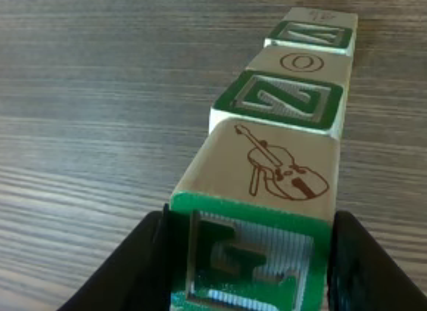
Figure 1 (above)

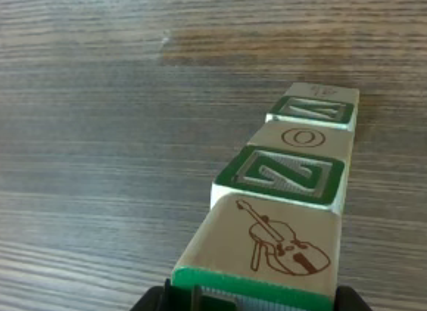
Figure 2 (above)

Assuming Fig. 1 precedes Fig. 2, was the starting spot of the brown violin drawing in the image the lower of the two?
no
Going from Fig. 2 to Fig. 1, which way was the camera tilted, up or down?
down
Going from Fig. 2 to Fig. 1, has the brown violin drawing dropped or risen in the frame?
risen
